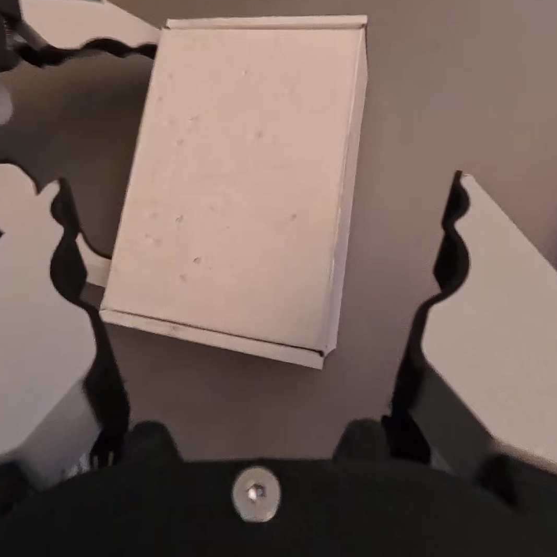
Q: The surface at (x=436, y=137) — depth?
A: ~22.2 cm.
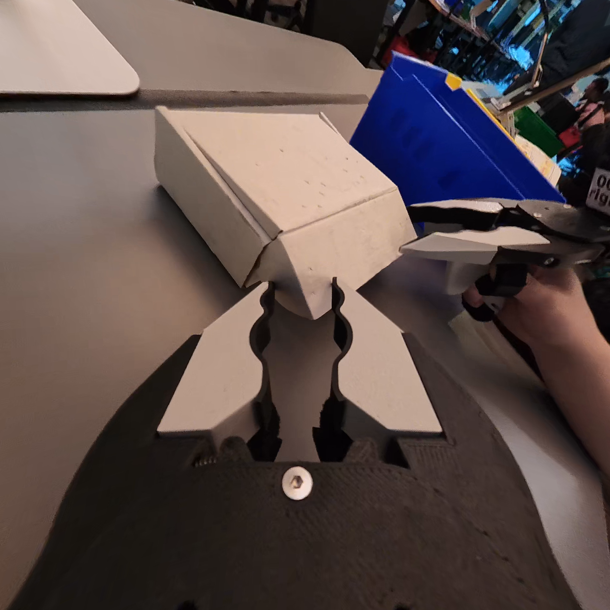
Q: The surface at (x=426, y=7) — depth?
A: ~317.5 cm.
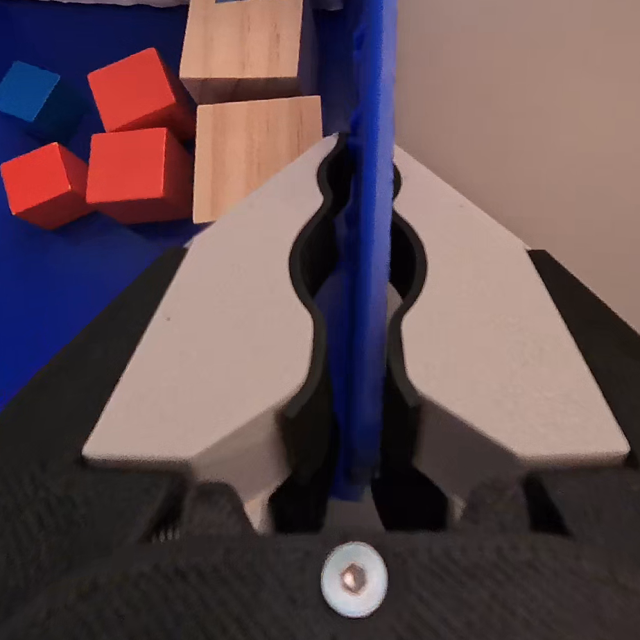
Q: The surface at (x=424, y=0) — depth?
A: ~20.6 cm.
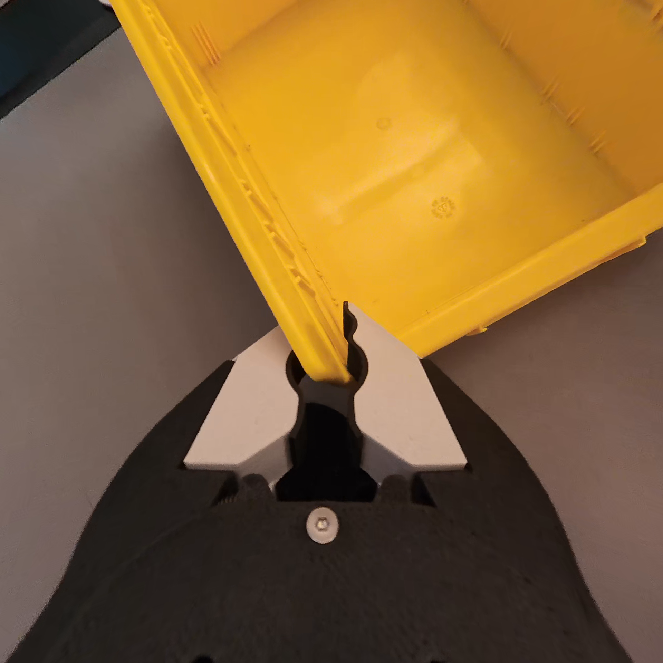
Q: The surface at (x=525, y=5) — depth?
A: ~16.2 cm.
